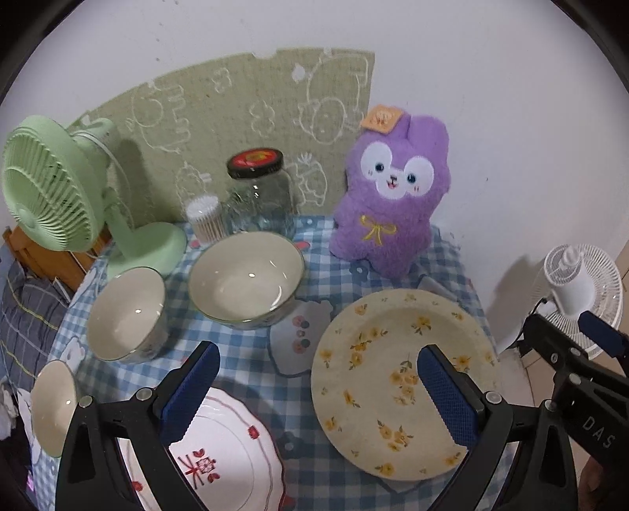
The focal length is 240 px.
Give a pixel on the large bowl, and its distance along the optical axis in inches.

<246, 277>, 11.1 inches

Estimate, in the real 3D scene, the distance from the surface at <308, 352> to the yellow floral plate near <377, 377>.

approx 3.1 inches

Where in the image do you see a cotton-swab tub, and how far from the camera (in inches)?

<206, 216>, 12.5 inches

Any checked tablecloth in view? (yes/no)

yes

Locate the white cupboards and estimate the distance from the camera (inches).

No white cupboards in view, so I can't say.

